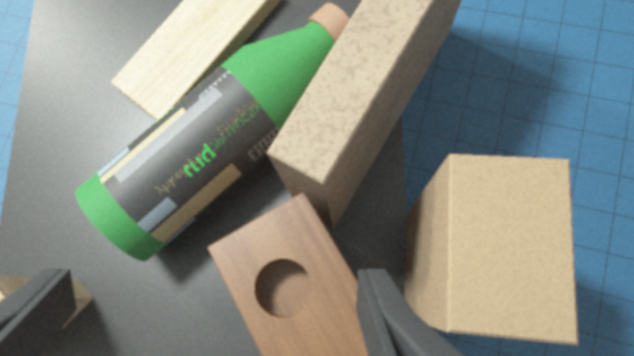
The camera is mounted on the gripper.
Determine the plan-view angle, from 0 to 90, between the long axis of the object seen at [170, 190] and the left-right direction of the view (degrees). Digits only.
42
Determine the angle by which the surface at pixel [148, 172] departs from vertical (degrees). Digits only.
82
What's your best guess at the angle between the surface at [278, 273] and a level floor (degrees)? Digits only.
1
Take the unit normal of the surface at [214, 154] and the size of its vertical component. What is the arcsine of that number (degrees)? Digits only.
50
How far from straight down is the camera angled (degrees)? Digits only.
15
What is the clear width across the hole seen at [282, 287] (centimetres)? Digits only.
2.2
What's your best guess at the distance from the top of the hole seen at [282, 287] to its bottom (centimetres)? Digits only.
1.2
